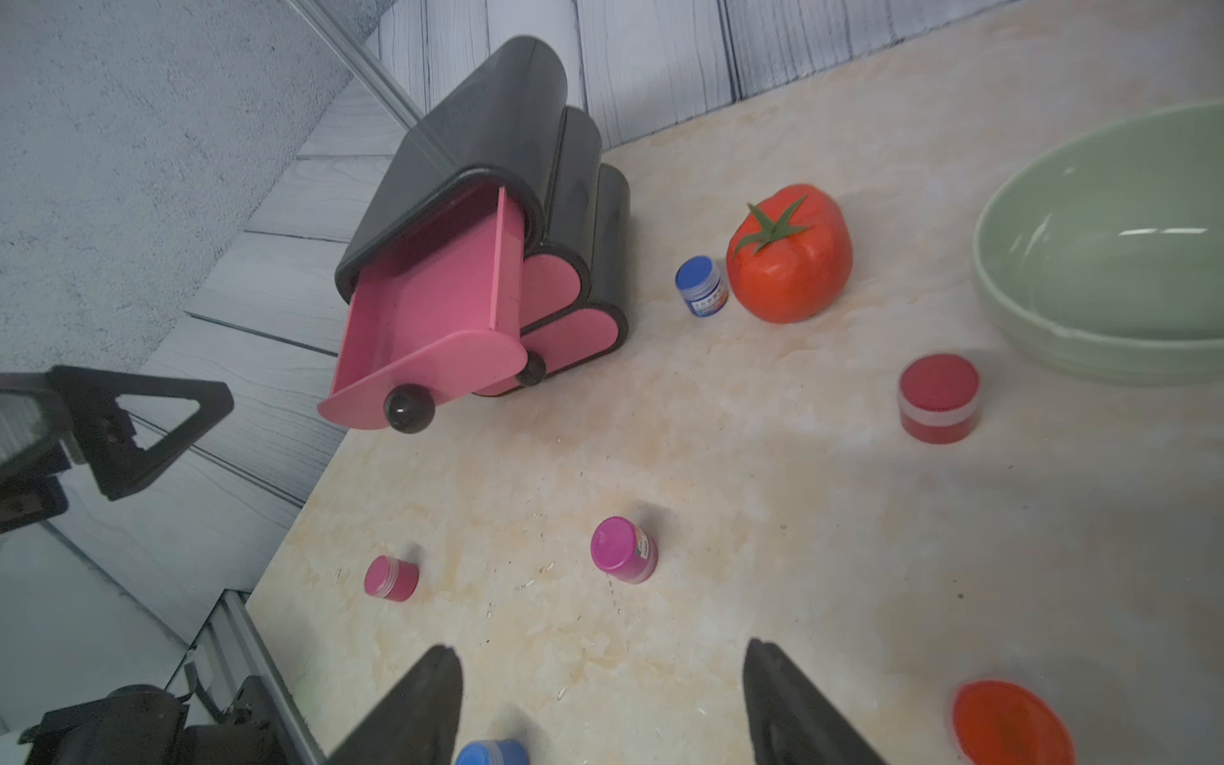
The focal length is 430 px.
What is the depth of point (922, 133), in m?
0.315
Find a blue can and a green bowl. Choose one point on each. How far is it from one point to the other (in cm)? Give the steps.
Blue can: pixel (699, 277), depth ≈ 33.1 cm
Green bowl: pixel (1098, 240), depth ≈ 20.4 cm
Offset in the image plane ≈ 16.3 cm
Depth offset = 33.1 - 20.4 = 12.7 cm
Total distance = √(offset in the image plane² + depth offset²) = √(16.3² + 12.7²) = 20.7 cm
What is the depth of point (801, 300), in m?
0.266
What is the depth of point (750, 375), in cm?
30.1
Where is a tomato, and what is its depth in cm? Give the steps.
Position in the image: (788, 250)
Opposite edges: (763, 201), (816, 313)
Apparent span = √((816 - 763)² + (313 - 201)²) = 124 px
Real span ≈ 7.6 cm
Depth = focal length · real span / apparent span = 430 · 7.6 / 124 = 26.4 cm
